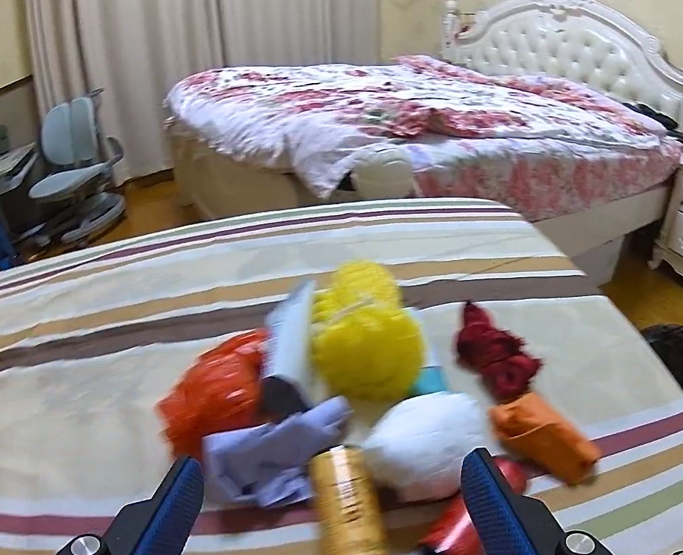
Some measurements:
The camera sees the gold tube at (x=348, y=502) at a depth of 136 millimetres.
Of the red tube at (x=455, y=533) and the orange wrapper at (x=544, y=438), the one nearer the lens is the red tube.
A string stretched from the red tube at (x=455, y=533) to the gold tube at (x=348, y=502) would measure 42 millimetres.
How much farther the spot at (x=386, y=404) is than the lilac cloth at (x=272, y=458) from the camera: 47 millimetres.
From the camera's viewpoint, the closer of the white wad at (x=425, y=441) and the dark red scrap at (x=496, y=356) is the white wad.
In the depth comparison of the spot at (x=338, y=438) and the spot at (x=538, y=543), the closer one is the spot at (x=538, y=543).
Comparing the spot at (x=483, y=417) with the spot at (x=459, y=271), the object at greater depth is the spot at (x=459, y=271).
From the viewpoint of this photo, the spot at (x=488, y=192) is 788 millimetres away.
